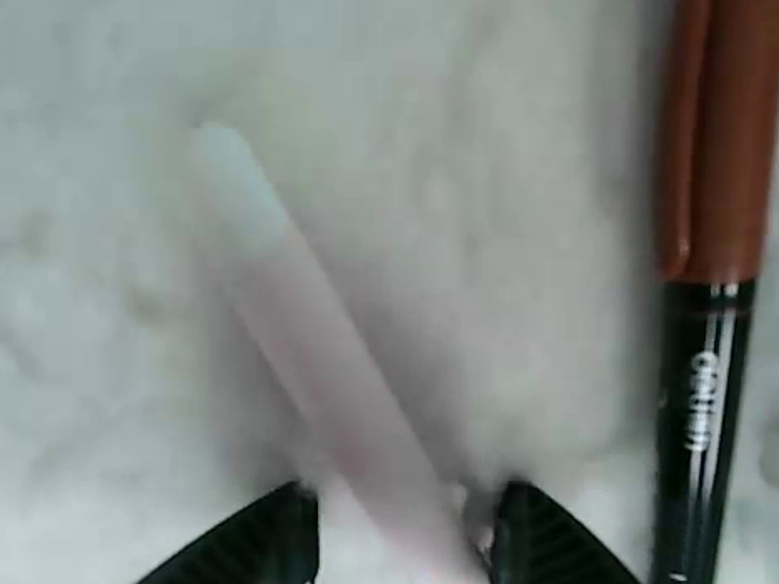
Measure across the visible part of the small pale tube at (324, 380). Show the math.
Real size: about 1.6 cm
Edges: (292, 399), (370, 354)
Size in pixels = sqrt((370 - 292)^2 + (399 - 354)^2) = 90 px
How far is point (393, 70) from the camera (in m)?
0.11
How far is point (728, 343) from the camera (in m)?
0.13
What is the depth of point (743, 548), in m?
0.15
